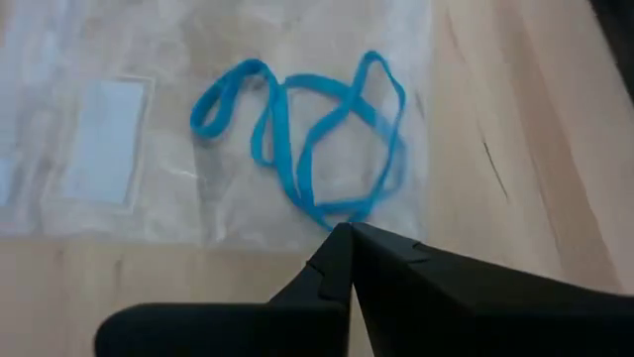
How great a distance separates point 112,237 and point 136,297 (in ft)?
0.074

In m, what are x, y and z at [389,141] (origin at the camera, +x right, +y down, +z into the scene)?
(0.031, -0.017, 0.141)

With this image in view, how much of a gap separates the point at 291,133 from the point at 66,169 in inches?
3.28

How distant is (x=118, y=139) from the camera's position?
4.74 inches

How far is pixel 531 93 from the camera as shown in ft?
0.541

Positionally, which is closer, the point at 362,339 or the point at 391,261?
the point at 391,261

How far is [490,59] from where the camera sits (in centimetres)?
16.5

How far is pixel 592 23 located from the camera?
0.612 ft

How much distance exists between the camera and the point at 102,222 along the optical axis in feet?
0.369

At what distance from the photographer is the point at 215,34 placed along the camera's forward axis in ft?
0.455

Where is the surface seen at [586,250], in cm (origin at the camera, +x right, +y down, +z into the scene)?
(12.5, 3.2, 14.8)

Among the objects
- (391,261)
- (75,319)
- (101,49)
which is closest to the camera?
(391,261)

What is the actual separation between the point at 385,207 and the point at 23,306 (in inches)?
5.12

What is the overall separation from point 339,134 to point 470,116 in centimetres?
6.7

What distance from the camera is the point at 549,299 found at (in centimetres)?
4.1

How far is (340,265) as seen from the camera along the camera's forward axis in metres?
0.069

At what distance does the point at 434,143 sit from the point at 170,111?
4.47 inches

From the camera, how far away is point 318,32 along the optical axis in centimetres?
14.9

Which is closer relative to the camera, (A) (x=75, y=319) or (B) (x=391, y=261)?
(B) (x=391, y=261)

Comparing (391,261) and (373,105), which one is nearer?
(391,261)

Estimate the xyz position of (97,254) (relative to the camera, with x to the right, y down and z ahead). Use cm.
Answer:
(-7.6, 2.5, 11.0)

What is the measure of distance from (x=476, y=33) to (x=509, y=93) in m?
0.037

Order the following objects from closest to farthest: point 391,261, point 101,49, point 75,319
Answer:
point 391,261 < point 75,319 < point 101,49
